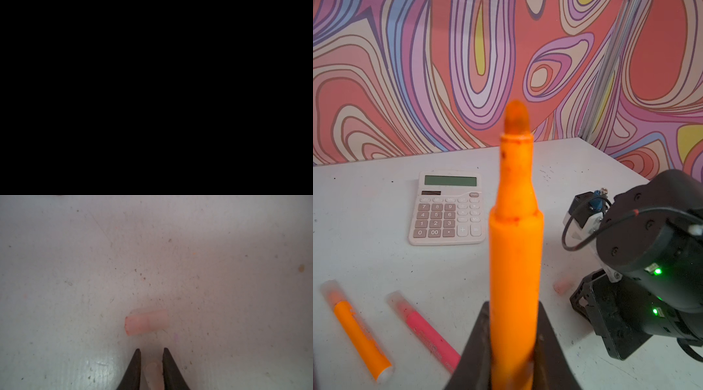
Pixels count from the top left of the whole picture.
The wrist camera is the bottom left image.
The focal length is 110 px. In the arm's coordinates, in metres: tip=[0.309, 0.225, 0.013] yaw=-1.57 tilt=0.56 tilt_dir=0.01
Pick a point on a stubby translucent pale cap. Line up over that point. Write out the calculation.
Stubby translucent pale cap: at (152, 372)
Spot straight below the gripper: (148, 352)
Offset right in the picture ~ 0.004 m
Offset up in the picture ~ -0.016 m
Picture right, in the arm's axes = (cos(yaw), sin(yaw)) = (cos(-1.57), sin(-1.57)) = (0.001, -1.000)
Picture up, in the arm's axes = (-sin(yaw), cos(yaw)) = (1.000, 0.001)
Move = offset right * picture right + offset up * picture up = 0.004 * (0.001, -1.000) + (-0.016) * (1.000, 0.001) = (-0.016, -0.004) m
Goal = tip + move = (0.309, 0.225) + (-0.016, -0.004) = (0.293, 0.221) m
Length of the move = sqrt((-0.016)**2 + (-0.004)**2) = 0.016 m
Lined up to begin with (within 0.02 m)? 0.016 < 0.02, so yes
